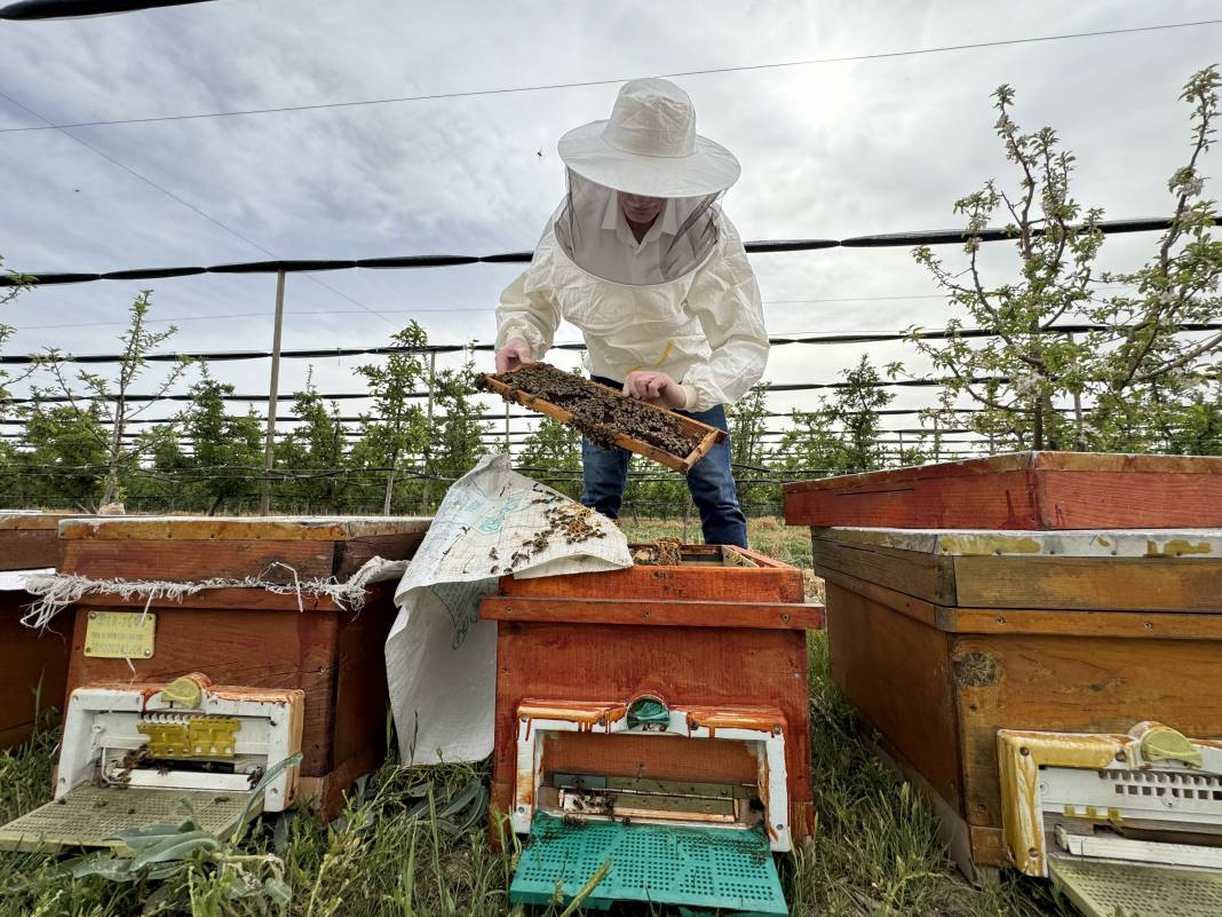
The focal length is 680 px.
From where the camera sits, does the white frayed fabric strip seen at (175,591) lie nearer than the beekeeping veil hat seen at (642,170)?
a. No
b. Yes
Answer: b.
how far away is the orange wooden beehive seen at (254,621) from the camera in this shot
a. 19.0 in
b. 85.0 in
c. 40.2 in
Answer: c.
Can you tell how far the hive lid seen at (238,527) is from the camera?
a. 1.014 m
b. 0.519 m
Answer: a.
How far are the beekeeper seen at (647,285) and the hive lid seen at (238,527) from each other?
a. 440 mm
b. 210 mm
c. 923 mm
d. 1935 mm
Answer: c.
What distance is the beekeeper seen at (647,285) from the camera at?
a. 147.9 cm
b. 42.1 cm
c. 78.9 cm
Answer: a.
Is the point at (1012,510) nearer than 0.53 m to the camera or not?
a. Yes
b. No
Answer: b.
